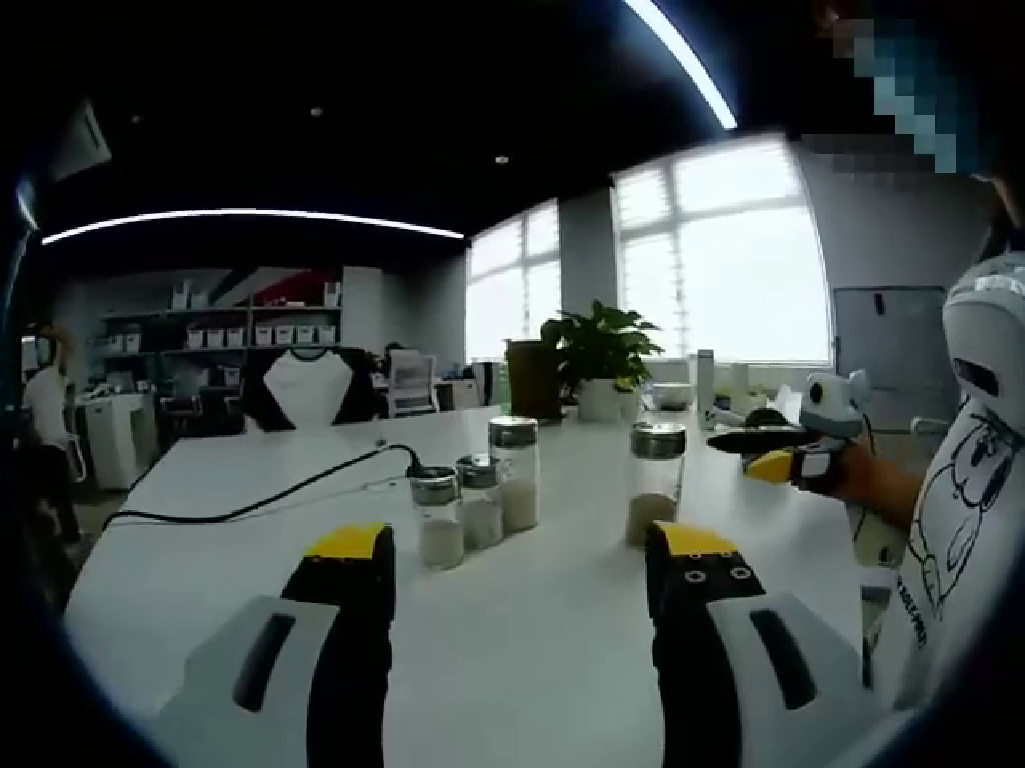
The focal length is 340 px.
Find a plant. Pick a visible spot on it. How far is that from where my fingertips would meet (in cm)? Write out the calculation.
Where the fingertips would meet: pixel (514, 508), depth ~ 12.4 cm
Plant: pixel (602, 344), depth ~ 98.8 cm
Forward = object depth - fingertip depth = 98.8 - 12.4 = 86.4 cm
Right of the fingertips ~ 24.8 cm
Down from the fingertips ~ -15.3 cm
Total distance = sqrt(forward**2 + right**2 + down**2) = sqrt(86.4**2 + 24.8**2 + (-15.3)**2) = 91.2 cm
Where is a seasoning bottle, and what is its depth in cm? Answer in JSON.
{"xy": [657, 444], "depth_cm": 28.0}
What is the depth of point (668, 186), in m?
2.300
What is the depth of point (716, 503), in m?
0.371
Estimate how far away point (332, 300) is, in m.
4.500
